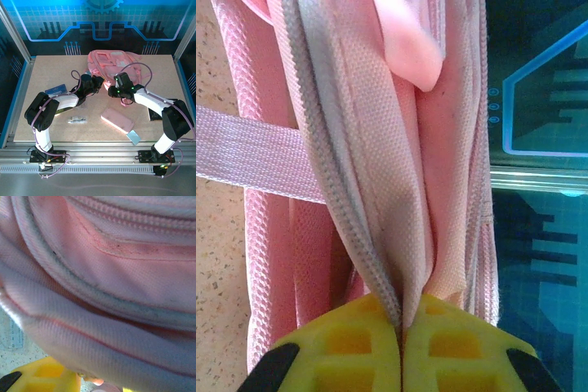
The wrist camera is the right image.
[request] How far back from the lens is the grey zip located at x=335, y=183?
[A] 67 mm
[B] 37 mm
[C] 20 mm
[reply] [A]
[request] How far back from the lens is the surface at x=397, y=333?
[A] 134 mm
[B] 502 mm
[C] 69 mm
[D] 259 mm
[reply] [C]
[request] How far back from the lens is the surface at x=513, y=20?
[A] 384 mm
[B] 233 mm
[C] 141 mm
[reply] [A]
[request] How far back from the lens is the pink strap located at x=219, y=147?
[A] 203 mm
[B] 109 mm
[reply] [B]
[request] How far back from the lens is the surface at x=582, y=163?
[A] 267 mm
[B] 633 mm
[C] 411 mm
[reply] [B]
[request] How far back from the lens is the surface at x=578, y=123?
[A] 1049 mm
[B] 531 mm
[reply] [B]
